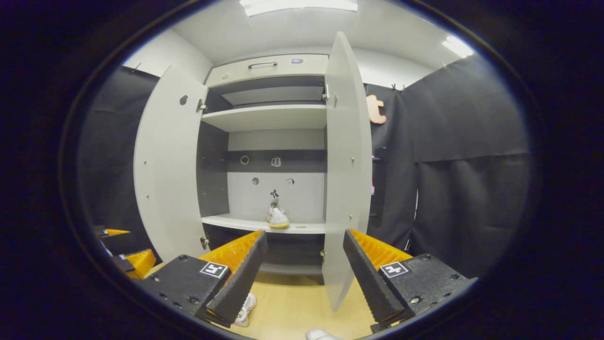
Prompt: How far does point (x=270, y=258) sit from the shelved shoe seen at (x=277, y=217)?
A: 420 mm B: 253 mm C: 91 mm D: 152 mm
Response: B: 253 mm

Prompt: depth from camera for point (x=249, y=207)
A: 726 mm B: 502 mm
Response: A: 726 mm

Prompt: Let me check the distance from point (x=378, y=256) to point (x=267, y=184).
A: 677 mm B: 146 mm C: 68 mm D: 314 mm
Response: A: 677 mm

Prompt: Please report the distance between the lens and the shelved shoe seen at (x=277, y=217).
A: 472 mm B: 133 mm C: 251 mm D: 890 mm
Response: A: 472 mm

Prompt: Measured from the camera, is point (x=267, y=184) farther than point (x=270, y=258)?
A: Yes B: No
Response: A: Yes

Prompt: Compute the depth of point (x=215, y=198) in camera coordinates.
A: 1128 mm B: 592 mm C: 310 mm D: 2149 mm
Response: B: 592 mm

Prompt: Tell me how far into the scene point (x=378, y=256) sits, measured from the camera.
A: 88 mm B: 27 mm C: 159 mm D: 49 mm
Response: A: 88 mm

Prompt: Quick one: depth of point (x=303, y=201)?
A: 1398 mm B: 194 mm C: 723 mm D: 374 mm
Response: C: 723 mm

